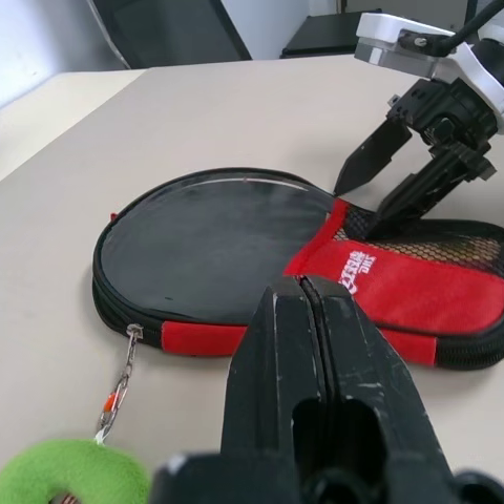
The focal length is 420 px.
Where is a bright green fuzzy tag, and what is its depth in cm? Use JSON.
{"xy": [66, 479], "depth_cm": 18.5}
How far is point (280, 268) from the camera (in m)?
0.274
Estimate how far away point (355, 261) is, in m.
0.246
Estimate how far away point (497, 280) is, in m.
0.225
